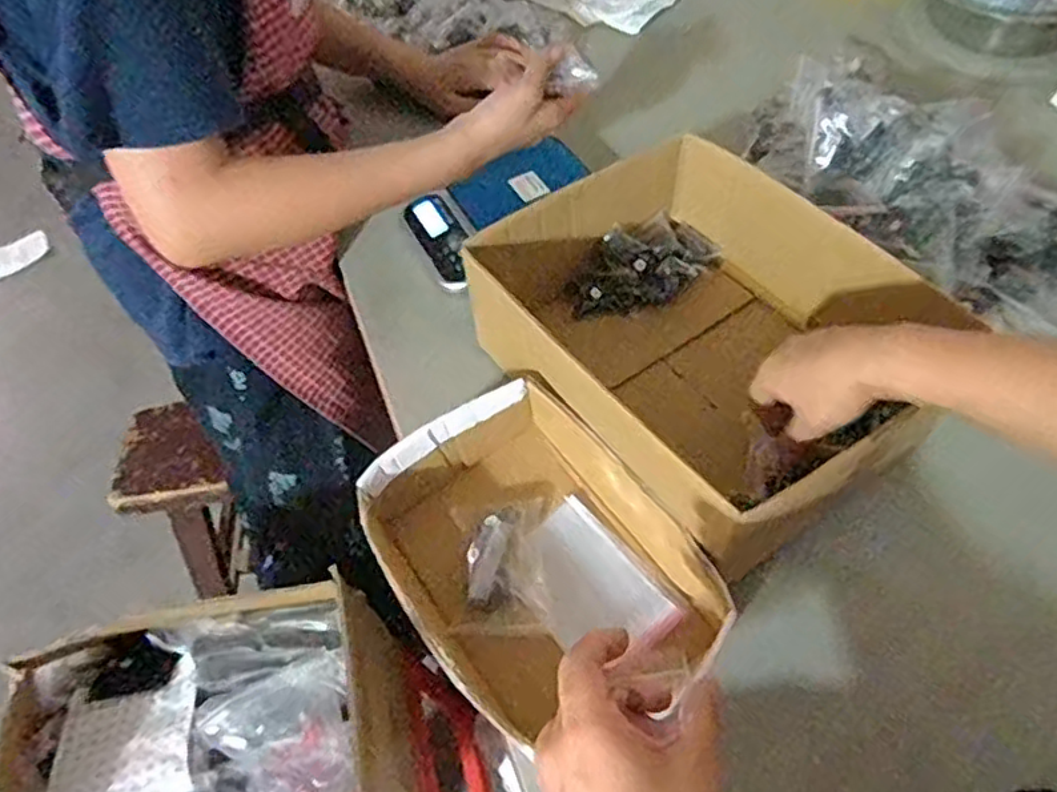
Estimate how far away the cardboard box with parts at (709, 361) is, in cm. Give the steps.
Edges: (575, 182), (885, 472)
Actual span ~ 35.2 cm
Span in the image = sqrt((885 - 575)**2 + (472 - 182)**2) = 424 px
Focal length ~ 760 px
Depth = focal length * actual span / span in the image = 760 * 35.2 / 424 = 63.1 cm
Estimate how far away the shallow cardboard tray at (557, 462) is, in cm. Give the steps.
Edges: (489, 392), (693, 682)
Actual span ~ 26.0 cm
Span in the image = sqrt((693 - 489)**2 + (682 - 392)**2) = 355 px
Depth = focal length * actual span / span in the image = 760 * 26.0 / 355 = 55.7 cm
